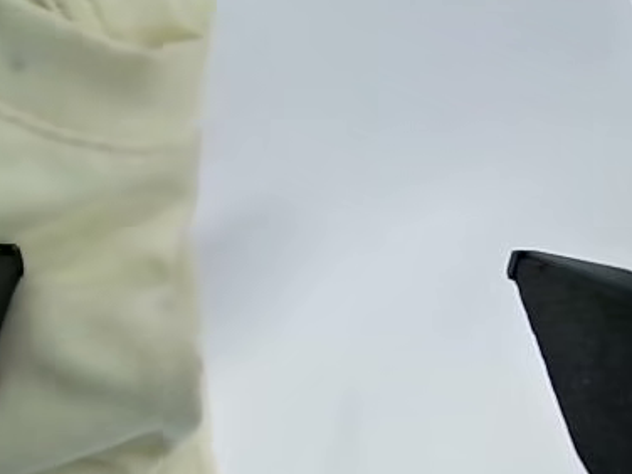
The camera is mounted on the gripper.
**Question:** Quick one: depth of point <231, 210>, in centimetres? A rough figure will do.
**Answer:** 14 cm.

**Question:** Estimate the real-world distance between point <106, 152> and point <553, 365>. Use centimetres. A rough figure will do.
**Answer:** Best guess: 10 cm.

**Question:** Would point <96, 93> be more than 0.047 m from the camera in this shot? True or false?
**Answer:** true

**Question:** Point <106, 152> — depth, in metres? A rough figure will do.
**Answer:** Looks like 0.11 m.

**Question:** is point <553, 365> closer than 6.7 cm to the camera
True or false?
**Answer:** false

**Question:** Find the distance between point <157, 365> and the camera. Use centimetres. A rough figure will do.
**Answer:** Maybe 10 cm.

